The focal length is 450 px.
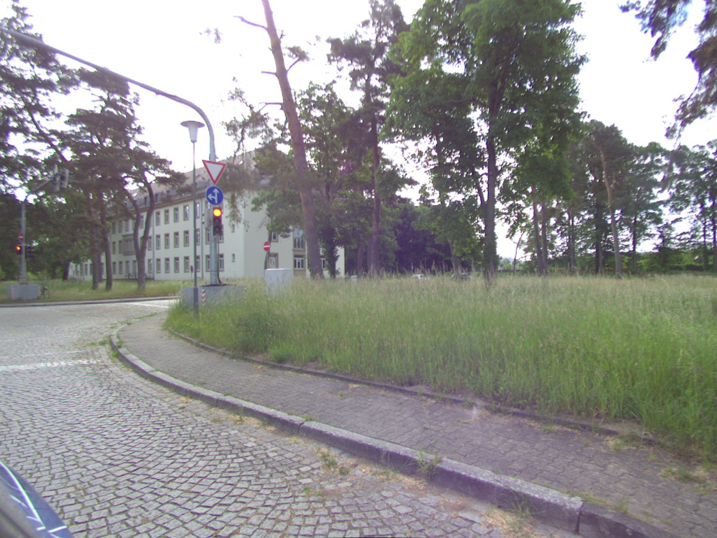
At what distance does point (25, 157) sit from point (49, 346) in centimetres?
2437

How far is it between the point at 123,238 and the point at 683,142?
83276 mm

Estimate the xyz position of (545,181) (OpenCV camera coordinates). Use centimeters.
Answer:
(808, -369, 1903)

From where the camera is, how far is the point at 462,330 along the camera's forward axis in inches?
230

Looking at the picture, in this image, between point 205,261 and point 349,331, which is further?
point 205,261

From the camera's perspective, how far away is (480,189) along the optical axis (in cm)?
2126

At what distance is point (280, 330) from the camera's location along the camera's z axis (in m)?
8.25

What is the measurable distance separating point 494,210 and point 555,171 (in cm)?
317

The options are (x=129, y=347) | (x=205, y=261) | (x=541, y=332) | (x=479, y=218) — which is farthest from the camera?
(x=205, y=261)

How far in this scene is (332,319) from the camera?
304 inches

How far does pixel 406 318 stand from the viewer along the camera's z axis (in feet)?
21.8

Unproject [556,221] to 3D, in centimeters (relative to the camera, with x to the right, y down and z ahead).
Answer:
(2242, -519, 4970)

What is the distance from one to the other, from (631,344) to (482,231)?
18.4m

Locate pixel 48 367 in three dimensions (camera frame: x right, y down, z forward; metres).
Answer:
(-5.38, 1.66, 7.99)

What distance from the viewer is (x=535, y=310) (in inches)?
225

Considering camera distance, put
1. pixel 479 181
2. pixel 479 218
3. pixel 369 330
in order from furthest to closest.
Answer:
pixel 479 218, pixel 479 181, pixel 369 330

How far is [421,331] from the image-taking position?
6.11 meters

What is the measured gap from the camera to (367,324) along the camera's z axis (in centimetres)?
700

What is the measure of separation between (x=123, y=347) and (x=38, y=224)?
27.7 meters

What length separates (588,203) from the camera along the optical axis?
4899 centimetres

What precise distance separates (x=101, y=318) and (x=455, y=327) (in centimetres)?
1691

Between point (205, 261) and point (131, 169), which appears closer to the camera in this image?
point (131, 169)

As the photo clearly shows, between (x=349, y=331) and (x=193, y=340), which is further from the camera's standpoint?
(x=193, y=340)
